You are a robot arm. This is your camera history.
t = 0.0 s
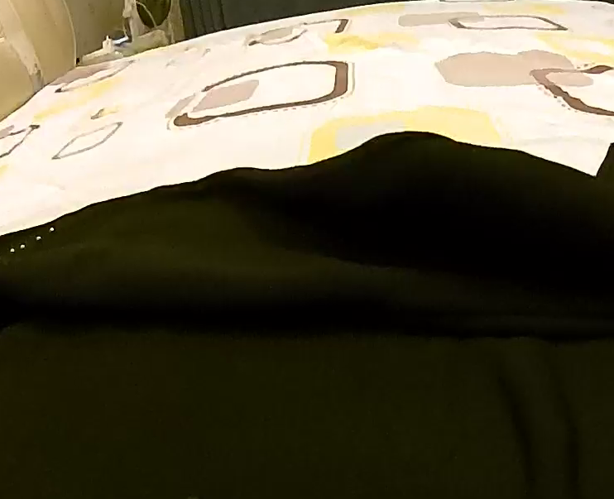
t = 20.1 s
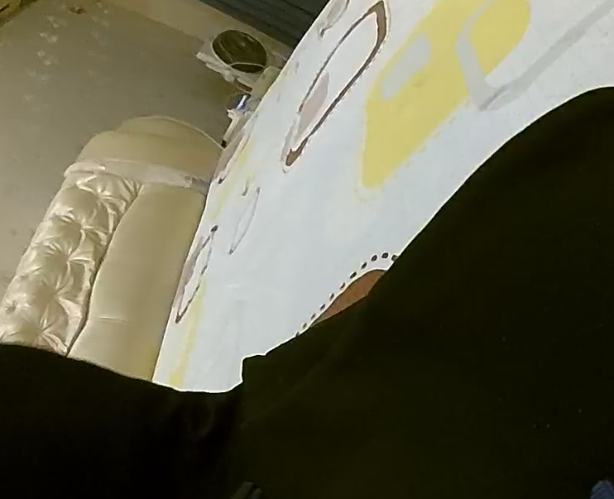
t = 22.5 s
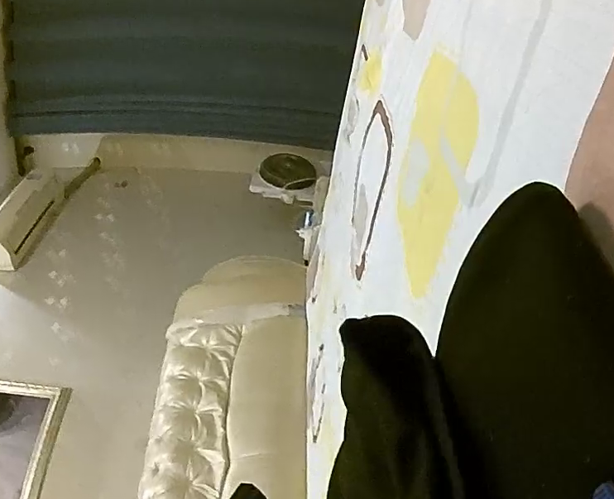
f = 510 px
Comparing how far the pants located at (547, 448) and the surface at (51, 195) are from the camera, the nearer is the pants located at (547, 448).
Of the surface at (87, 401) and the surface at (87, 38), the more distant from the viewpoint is the surface at (87, 38).
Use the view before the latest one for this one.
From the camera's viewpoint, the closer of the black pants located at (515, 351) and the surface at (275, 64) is the black pants located at (515, 351).
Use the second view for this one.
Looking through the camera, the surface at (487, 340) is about 144mm away.
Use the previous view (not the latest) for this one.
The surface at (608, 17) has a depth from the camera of 192mm.
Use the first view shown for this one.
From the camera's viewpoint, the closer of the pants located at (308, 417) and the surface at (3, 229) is the pants located at (308, 417).
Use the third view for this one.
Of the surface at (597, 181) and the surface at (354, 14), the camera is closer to the surface at (597, 181).
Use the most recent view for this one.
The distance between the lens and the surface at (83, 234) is 2962mm.
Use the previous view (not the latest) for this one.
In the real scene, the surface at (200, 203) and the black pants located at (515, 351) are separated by 1750mm, point to point.
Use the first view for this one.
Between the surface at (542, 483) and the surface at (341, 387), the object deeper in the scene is the surface at (341, 387).
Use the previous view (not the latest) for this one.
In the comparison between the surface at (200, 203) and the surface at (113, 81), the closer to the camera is the surface at (200, 203).
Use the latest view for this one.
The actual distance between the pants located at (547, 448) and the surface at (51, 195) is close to 3545mm.
